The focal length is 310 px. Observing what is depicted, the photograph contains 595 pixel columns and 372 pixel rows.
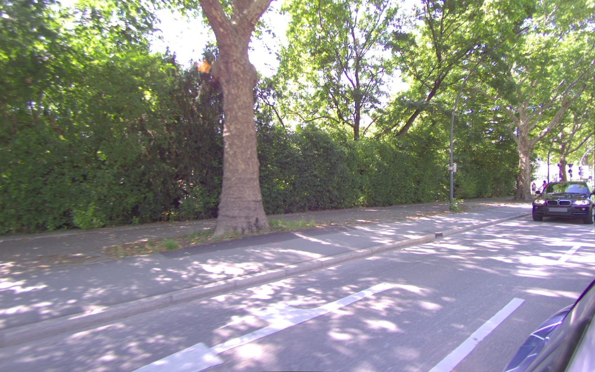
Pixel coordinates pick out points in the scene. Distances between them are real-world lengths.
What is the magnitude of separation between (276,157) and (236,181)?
461 cm

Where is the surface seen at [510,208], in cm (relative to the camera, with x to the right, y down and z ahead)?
(1273, 147, 1802)

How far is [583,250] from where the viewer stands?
693cm

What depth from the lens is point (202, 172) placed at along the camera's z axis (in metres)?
11.7

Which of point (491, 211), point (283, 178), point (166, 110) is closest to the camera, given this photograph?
point (166, 110)

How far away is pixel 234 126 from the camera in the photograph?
7.76 meters

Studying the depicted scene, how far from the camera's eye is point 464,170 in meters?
25.3

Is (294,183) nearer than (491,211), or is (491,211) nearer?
(294,183)

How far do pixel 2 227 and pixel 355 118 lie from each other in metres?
17.1

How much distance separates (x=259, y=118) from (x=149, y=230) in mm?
5681

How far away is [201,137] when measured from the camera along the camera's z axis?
10681 mm

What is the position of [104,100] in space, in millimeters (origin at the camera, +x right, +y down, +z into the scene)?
(-4824, -2015, 7836)

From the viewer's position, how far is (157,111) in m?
9.50

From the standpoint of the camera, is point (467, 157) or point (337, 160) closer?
point (337, 160)

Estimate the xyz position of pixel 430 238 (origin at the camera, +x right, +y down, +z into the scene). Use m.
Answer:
(3.87, 1.52, 8.70)

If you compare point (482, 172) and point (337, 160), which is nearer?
point (337, 160)

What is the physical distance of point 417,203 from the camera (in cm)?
2065

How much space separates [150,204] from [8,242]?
342cm

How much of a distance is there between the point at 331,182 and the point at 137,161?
8.39 meters

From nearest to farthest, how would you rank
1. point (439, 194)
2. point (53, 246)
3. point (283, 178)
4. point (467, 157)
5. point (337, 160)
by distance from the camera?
point (53, 246) → point (283, 178) → point (337, 160) → point (439, 194) → point (467, 157)

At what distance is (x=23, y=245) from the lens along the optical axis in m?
6.74

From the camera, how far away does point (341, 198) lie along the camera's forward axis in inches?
606

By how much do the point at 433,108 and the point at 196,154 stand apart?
12872 mm
